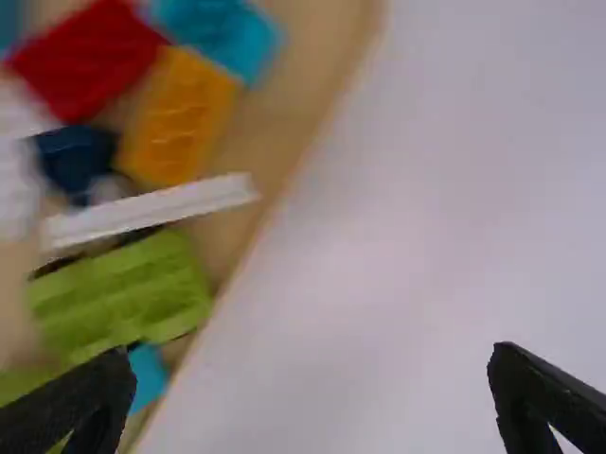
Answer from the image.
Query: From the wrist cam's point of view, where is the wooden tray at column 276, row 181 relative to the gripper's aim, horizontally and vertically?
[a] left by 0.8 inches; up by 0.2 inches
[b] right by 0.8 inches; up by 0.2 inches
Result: a
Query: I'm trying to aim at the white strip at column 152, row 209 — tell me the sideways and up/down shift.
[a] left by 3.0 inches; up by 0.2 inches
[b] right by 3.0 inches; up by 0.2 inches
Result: a
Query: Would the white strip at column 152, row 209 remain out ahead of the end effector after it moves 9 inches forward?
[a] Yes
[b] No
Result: b
